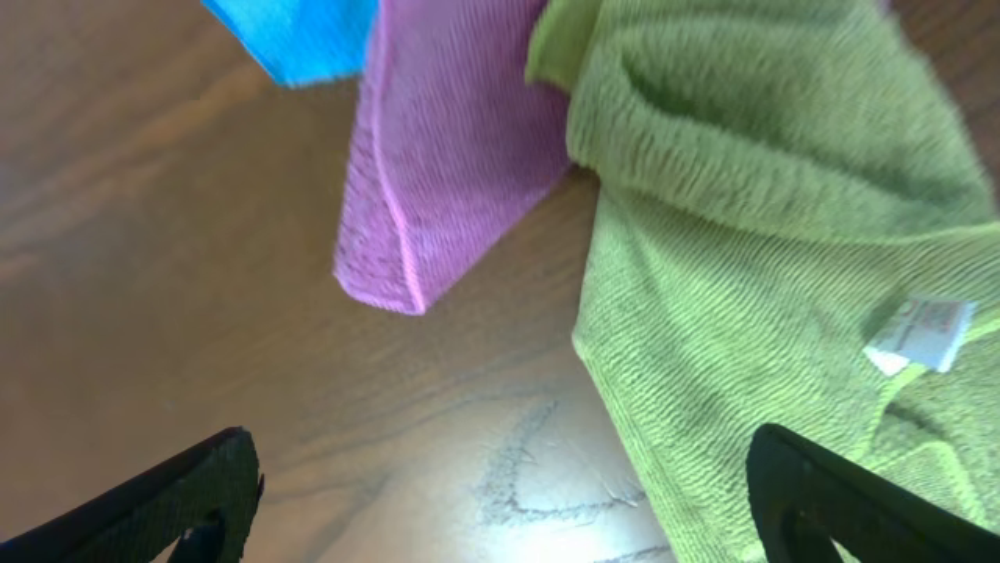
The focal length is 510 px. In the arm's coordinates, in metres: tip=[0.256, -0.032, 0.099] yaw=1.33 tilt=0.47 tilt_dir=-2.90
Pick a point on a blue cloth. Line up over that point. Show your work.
Blue cloth: pixel (303, 36)
Going straight down, the gripper lands at: (561, 362)
Offset right in the image ≈ -0.111 m
Offset up in the image ≈ 0.137 m
Image right, in the arm's axes = (cos(yaw), sin(yaw)) = (cos(1.33), sin(1.33)) = (0.238, 0.971)
Image up, in the arm's axes = (-sin(yaw), cos(yaw)) = (-0.971, 0.238)
Move = offset right × image right + offset up × image up = -0.111 × (0.238, 0.971) + 0.137 × (-0.971, 0.238) = (-0.159, -0.075) m
New position = tip + move = (0.256, -0.032) + (-0.159, -0.075) = (0.097, -0.107) m
Distance to move = √((-0.159)² + (-0.075)²) = 0.176 m
Already lined up (within 0.02 m)? 0.176 ≥ 0.02, so no
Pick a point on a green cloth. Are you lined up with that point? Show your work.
Green cloth: pixel (769, 135)
Going straight down, the gripper lands at: (561, 362)
Offset right in the image ≈ 0.064 m
Offset up in the image ≈ 0.075 m
Image right, in the arm's axes = (cos(yaw), sin(yaw)) = (cos(1.33), sin(1.33)) = (0.238, 0.971)
Image up, in the arm's axes = (-sin(yaw), cos(yaw)) = (-0.971, 0.238)
Move = offset right × image right + offset up × image up = 0.064 × (0.238, 0.971) + 0.075 × (-0.971, 0.238) = (-0.058, 0.080) m
New position = tip + move = (0.256, -0.032) + (-0.058, 0.080) = (0.198, 0.048) m
Distance to move = √((-0.058)² + 0.080²) = 0.099 m
Lined up (within 0.02 m)? 0.099 ≥ 0.02, so no
